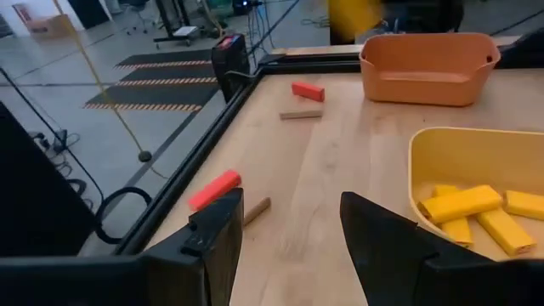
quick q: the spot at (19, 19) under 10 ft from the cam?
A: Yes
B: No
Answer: B
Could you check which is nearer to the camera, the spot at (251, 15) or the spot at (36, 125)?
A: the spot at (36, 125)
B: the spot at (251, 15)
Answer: A
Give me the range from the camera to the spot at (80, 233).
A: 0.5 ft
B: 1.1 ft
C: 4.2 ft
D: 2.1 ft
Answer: C
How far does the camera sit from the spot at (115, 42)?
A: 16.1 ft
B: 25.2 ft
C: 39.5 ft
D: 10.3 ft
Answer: A
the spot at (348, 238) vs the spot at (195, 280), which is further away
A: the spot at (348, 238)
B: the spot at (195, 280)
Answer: A
